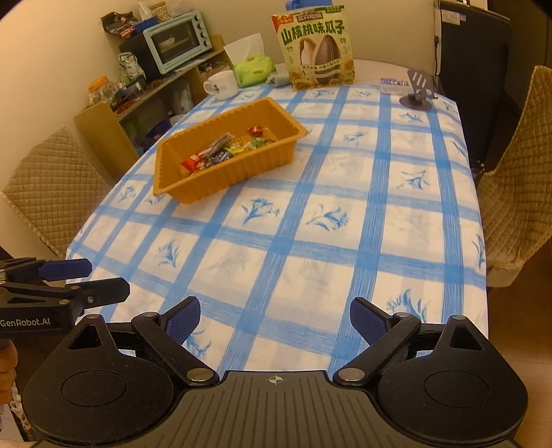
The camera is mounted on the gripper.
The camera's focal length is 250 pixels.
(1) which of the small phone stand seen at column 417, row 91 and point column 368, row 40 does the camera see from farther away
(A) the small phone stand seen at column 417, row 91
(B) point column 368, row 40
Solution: B
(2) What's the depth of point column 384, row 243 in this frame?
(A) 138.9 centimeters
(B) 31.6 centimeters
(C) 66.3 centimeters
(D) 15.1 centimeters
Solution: B
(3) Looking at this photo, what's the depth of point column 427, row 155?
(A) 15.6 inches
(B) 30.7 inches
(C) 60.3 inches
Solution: A
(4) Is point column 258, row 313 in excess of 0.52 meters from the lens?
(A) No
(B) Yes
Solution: A
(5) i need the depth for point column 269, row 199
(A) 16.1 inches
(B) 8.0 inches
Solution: A
